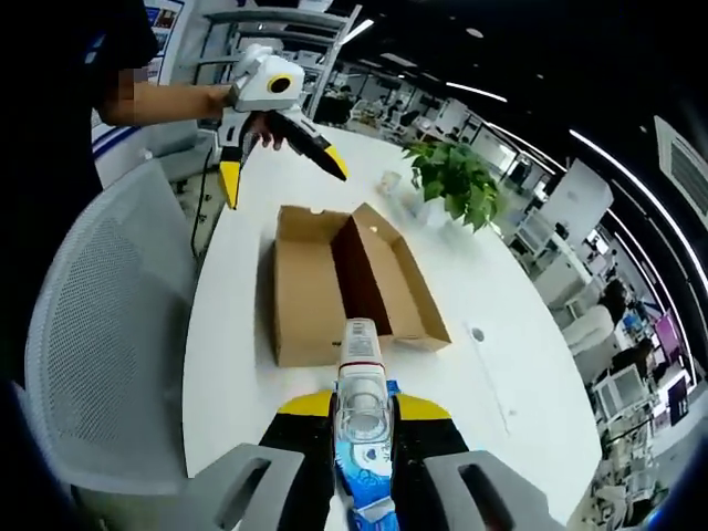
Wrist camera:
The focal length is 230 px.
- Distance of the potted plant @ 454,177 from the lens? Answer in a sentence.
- Measured from the camera, the potted plant @ 454,177 is 602 mm away.
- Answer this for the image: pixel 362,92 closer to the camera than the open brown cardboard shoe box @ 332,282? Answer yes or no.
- no
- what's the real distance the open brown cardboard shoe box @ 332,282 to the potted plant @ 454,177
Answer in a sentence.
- The distance of the open brown cardboard shoe box @ 332,282 from the potted plant @ 454,177 is about 475 mm.
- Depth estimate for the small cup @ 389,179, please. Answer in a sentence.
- Looking through the camera, the small cup @ 389,179 is about 808 mm away.
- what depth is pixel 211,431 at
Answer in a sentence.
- The distance from the camera to pixel 211,431 comes out to 212 mm.
